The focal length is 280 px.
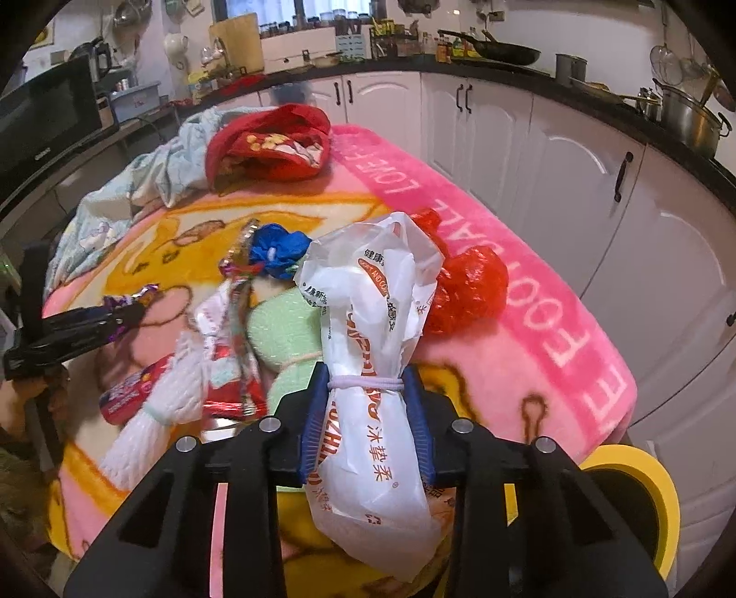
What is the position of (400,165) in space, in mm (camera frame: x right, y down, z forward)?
(56, -217, 412)

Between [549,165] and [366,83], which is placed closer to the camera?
[549,165]

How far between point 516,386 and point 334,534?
147 mm

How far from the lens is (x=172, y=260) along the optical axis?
29.5 cm

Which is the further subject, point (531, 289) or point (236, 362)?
point (531, 289)

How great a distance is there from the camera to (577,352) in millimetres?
175

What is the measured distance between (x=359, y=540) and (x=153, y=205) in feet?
1.954

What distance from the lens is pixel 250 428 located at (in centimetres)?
7.4

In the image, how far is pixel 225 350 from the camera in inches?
5.81

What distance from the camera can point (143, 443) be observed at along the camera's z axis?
0.376 feet

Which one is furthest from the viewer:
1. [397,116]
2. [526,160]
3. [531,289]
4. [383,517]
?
[397,116]

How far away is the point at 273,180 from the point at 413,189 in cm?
22.0

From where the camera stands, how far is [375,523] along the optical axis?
6.8 centimetres

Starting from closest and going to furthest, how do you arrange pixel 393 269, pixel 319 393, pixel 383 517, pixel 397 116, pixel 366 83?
1. pixel 383 517
2. pixel 319 393
3. pixel 393 269
4. pixel 366 83
5. pixel 397 116

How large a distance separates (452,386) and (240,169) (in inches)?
18.42

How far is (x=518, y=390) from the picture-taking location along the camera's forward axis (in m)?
0.163

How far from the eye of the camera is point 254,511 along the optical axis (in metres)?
0.045

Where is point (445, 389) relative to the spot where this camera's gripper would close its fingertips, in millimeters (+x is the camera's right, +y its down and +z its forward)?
(51, 20, 42)

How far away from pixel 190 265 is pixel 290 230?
0.128 metres

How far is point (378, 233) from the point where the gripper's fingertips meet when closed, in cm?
7.0

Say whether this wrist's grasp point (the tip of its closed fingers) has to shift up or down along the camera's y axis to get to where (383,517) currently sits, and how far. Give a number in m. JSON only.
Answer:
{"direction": "down", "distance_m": 0.029}

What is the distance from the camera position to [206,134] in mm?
379

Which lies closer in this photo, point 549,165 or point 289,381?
point 289,381

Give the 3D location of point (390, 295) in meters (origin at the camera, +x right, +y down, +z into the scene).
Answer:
(0.010, -0.003, 0.115)

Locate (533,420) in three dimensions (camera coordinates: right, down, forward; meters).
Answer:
(0.109, 0.077, 0.148)

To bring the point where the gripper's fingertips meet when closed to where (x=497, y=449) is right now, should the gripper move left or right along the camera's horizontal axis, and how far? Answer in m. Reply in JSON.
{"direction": "right", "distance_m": 0.035}

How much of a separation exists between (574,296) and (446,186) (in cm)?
22.7
